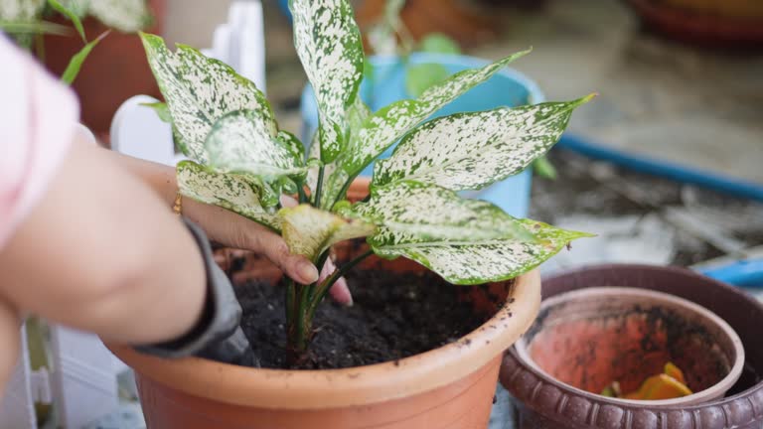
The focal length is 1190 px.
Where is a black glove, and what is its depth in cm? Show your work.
Location: (212, 320)
Edge pixels: (203, 231), (210, 358)
Size in the image = √((210 − 203)² + (358 − 231)²) = 127 px
Actual size ≈ 8.4 cm
Distance = focal length × actual size / size in the image = 1190 × 8.4 / 127 = 78.7 cm
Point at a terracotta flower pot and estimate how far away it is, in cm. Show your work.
Location: (348, 390)
Edge pixels: (142, 405), (527, 328)
Size in the image = √((527 − 142)² + (405 − 328)²) = 393 px
Actual size ≈ 27.4 cm
Distance = focal length × actual size / size in the image = 1190 × 27.4 / 393 = 83.0 cm
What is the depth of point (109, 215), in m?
0.69
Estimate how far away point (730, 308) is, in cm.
111.4
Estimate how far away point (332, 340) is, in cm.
98.0
